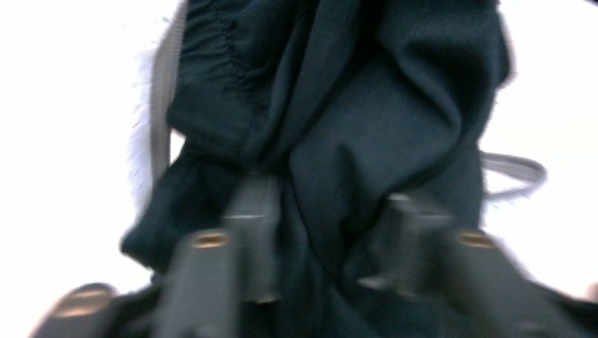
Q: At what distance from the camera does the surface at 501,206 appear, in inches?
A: 6.8 in.
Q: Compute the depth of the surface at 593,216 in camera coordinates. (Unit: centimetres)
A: 17.5 cm.
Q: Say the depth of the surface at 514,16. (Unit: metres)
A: 0.262 m.
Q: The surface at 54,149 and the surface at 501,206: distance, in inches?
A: 10.1 in.
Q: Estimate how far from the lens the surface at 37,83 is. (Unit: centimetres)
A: 19.5 cm.
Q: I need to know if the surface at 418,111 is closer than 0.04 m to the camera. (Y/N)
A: N.
